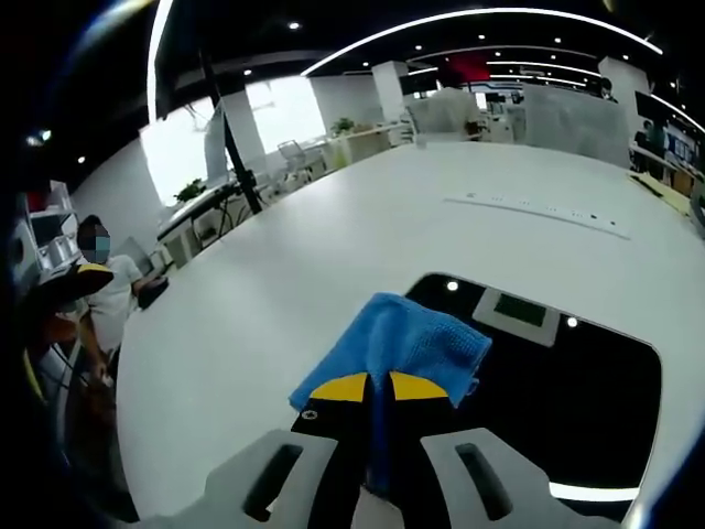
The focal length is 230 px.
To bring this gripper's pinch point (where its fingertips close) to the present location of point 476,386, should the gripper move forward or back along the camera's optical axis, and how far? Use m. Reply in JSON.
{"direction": "back", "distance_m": 0.019}

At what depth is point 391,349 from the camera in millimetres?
120

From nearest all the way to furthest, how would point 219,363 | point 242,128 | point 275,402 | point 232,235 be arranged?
point 275,402 → point 219,363 → point 232,235 → point 242,128

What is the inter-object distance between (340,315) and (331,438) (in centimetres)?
13.2

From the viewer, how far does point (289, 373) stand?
0.154 m

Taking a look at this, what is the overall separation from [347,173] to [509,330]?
627 mm

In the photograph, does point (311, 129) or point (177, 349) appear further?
point (311, 129)

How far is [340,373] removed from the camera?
0.123 meters

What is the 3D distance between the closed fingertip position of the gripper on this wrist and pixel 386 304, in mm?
38

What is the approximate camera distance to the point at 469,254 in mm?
213

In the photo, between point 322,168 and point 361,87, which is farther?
point 361,87

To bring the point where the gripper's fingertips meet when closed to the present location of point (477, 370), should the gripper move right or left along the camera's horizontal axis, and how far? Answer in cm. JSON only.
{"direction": "right", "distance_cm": 5.5}

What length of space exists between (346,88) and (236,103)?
2.704 metres

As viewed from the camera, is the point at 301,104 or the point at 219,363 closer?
the point at 219,363

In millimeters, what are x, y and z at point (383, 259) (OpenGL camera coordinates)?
(19, 11, -242)

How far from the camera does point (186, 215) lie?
0.447 m

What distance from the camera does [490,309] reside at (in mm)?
149

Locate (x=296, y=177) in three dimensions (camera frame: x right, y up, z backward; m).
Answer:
(-1.192, 1.592, -3.687)

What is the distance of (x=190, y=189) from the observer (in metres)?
1.873

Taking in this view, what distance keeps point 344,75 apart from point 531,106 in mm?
5767

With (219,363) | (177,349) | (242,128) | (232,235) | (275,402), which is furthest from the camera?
(242,128)

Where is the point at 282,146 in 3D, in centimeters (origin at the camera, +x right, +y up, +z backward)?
(-141.5, 210.8, -337.5)

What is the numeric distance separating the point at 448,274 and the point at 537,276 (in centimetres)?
8.4

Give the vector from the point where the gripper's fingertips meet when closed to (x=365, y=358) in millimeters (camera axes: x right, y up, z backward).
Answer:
(-12, 5, 3)

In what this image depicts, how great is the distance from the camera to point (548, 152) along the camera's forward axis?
1.667 ft

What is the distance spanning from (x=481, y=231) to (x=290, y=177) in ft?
13.702

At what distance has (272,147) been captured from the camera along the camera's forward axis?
393.0cm
